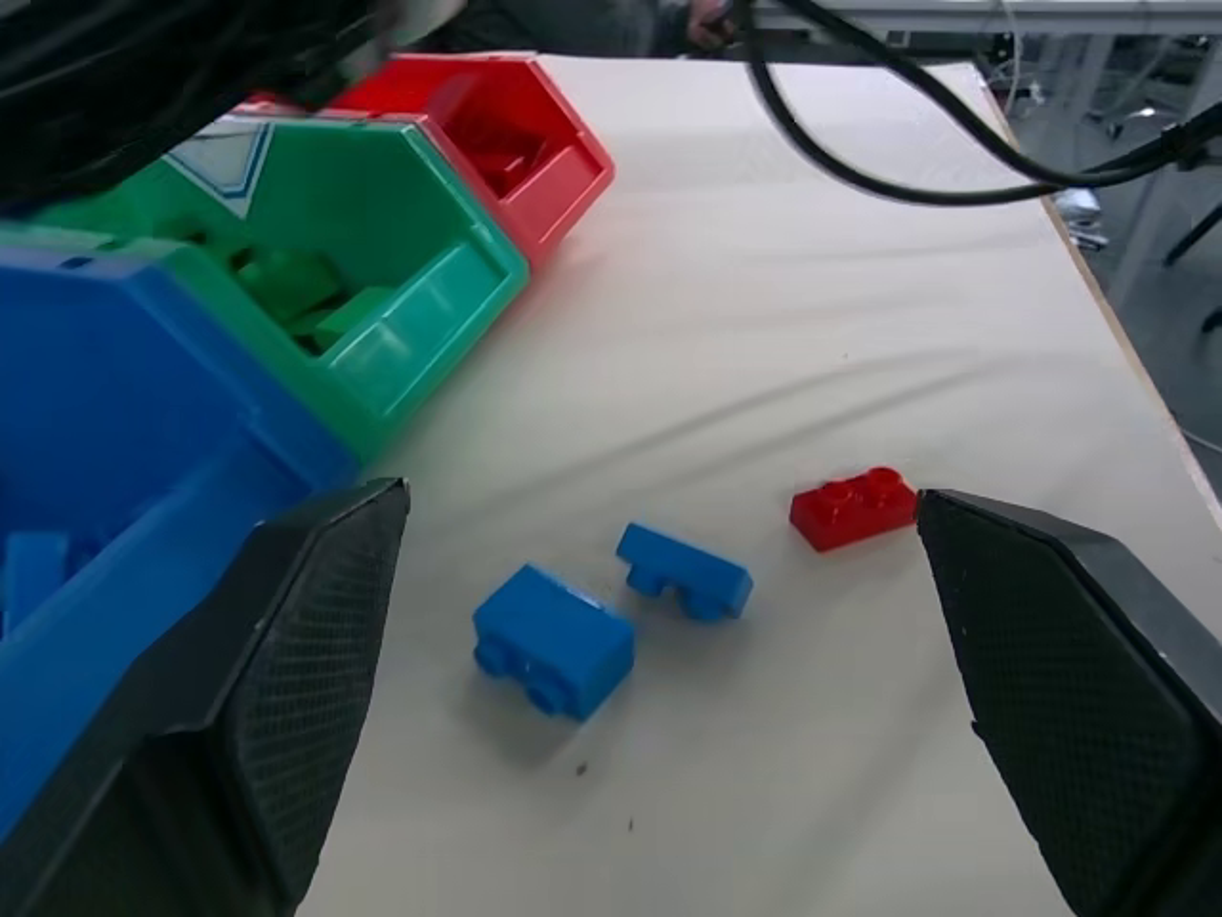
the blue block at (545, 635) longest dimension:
3 cm.
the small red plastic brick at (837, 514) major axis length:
3 cm.
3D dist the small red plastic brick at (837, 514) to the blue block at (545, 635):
9 cm.
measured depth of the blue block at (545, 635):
16 cm.
